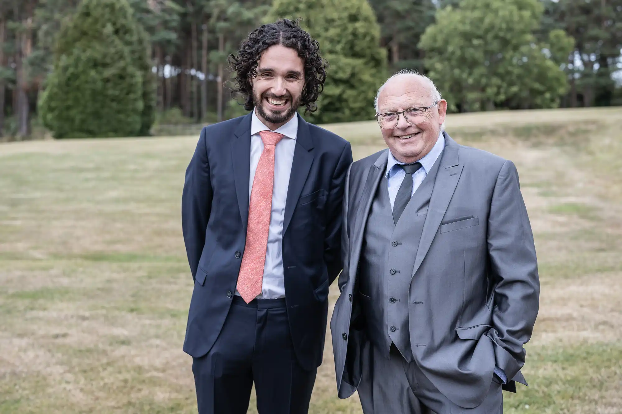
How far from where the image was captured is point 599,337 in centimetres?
593

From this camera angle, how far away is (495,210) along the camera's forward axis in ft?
7.92

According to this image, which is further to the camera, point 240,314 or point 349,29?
point 349,29

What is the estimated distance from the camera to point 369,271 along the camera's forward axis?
2.64 metres

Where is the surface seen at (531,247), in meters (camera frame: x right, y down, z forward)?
(0.92, 0.17, 2.45)

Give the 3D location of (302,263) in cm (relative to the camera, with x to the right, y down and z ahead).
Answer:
(-4, 28, 287)

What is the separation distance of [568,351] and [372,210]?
3908 mm

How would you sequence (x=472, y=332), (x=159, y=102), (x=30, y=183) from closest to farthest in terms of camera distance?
(x=472, y=332) < (x=30, y=183) < (x=159, y=102)

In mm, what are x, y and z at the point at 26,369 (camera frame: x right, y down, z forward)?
(-2549, 1457, 5277)

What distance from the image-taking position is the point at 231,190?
2.88m

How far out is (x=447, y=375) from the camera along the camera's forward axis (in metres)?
2.42

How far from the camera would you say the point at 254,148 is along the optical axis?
298 cm

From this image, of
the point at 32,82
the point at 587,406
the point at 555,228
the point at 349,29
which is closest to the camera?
the point at 587,406

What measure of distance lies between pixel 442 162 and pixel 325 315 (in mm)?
1073

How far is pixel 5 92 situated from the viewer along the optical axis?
43469 millimetres

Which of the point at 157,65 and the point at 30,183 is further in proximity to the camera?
the point at 157,65

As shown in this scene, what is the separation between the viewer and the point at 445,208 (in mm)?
2449

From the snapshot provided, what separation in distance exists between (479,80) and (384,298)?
35.0 m

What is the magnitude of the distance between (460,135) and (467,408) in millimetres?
15805

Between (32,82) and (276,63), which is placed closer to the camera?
(276,63)

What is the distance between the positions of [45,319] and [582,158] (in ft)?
46.5

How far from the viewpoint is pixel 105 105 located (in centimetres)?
2575

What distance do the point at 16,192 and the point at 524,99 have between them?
3120 cm
